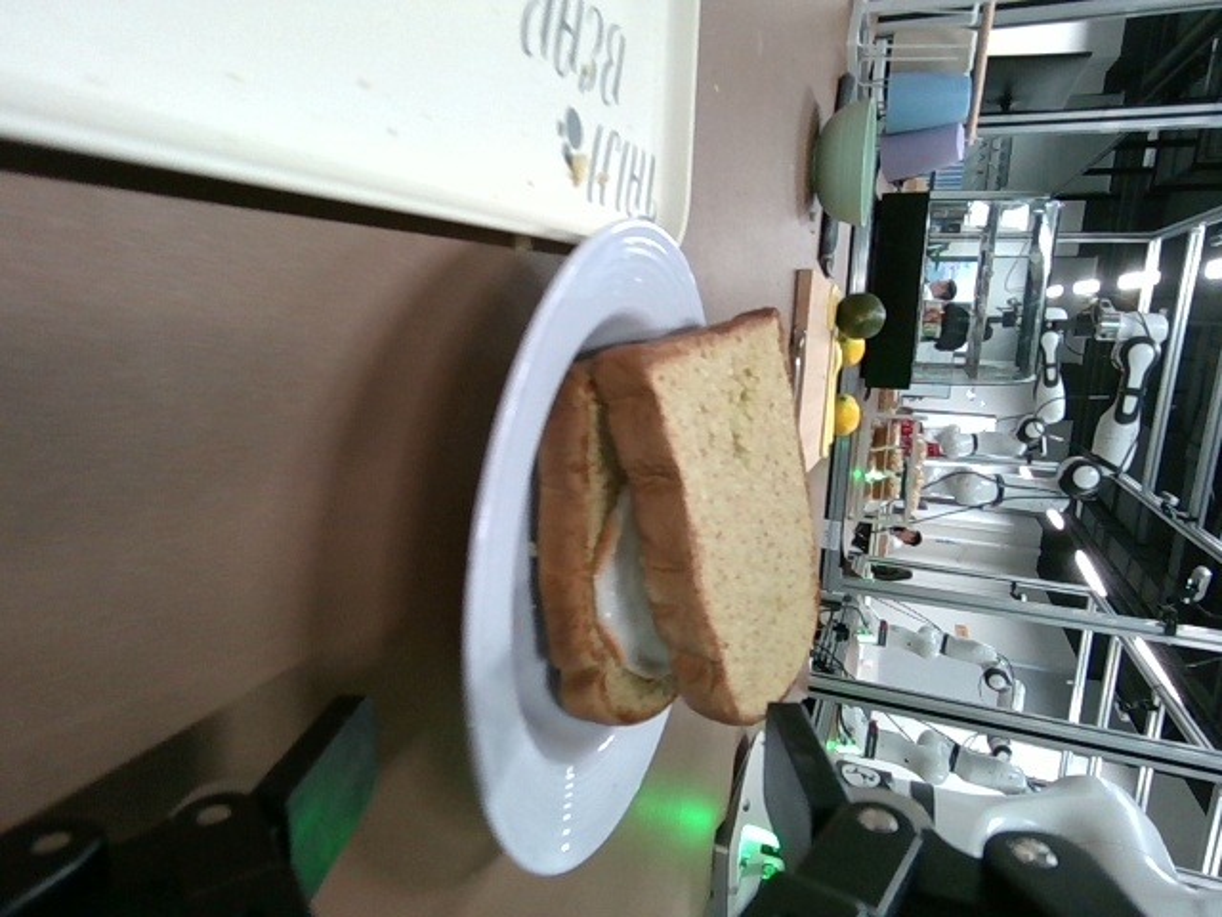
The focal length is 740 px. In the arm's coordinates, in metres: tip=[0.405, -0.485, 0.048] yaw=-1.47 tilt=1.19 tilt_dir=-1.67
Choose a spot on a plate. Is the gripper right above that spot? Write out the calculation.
Plate: pixel (558, 774)
Where the gripper would land: (481, 725)
Gap right in the picture ≈ 0.056 m
Gap up in the picture ≈ -0.057 m
Picture right, in the arm's axes = (cos(yaw), sin(yaw)) = (cos(-1.47), sin(-1.47)) = (0.101, -0.995)
Picture up, in the arm's axes = (-sin(yaw), cos(yaw)) = (0.995, 0.101)
Move = gap right × picture right + gap up × picture up = 0.056 × (0.101, -0.995) + (-0.057) × (0.995, 0.101) = (-0.051, -0.061) m
Target = tip + move = (0.405, -0.485) + (-0.051, -0.061) = (0.354, -0.546) m
Length of the move = √((-0.051)² + (-0.061)²) = 0.080 m
Lined up (within 0.02 m)? 0.080 ≥ 0.02, so no
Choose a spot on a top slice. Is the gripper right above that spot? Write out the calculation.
Top slice: pixel (697, 400)
Where the gripper would land: (481, 725)
Gap right in the picture ≈ 0.105 m
Gap up in the picture ≈ 0.059 m
Picture right, in the arm's axes = (cos(yaw), sin(yaw)) = (cos(-1.47), sin(-1.47)) = (0.101, -0.995)
Picture up, in the arm's axes = (-sin(yaw), cos(yaw)) = (0.995, 0.101)
Move = gap right × picture right + gap up × picture up = 0.105 × (0.101, -0.995) + 0.059 × (0.995, 0.101) = (0.069, -0.099) m
Target = tip + move = (0.405, -0.485) + (0.069, -0.099) = (0.474, -0.584) m
Length of the move = √(0.069² + (-0.099)²) = 0.121 m
Lined up (within 0.02 m)? 0.121 ≥ 0.02, so no
